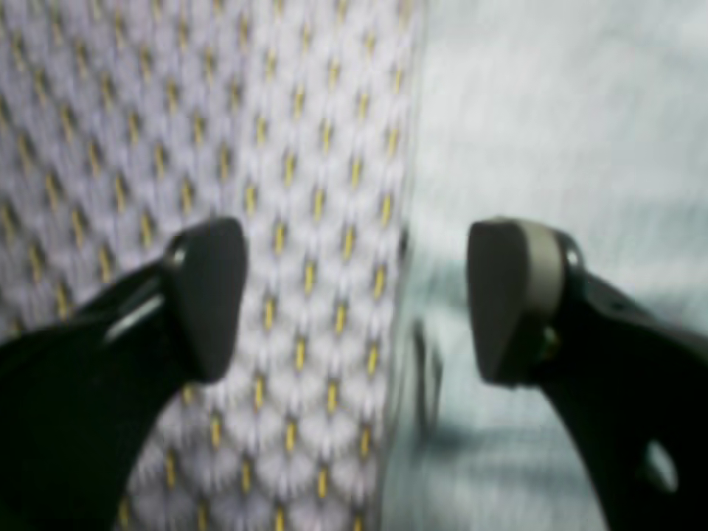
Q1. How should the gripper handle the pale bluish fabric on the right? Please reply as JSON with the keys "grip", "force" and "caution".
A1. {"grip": "pinch a raised fold of the fabric between the fingers", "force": "gentle", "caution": "lift slowly and avoid catching the patterned surface beside it"}

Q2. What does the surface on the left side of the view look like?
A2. It is a pale, greyish-purple surface with a repeating fan-like pattern and small yellow marks.

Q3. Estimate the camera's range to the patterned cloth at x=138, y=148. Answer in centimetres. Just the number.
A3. 23

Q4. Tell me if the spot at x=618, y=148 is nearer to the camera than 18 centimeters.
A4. No.

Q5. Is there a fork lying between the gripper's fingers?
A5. No, there is no fork between the fingers.

